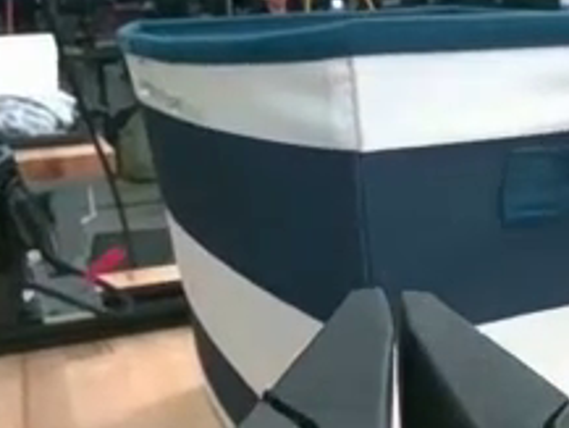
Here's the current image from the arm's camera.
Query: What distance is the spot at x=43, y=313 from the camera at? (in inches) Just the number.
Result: 29.6
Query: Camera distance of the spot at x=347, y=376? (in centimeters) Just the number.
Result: 7.9
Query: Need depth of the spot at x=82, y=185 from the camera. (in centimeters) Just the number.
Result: 177.3
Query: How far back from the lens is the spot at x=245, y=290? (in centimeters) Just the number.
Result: 37.6
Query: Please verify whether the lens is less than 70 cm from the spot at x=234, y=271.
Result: Yes.
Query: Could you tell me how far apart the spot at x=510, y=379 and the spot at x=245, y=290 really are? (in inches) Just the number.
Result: 11.8
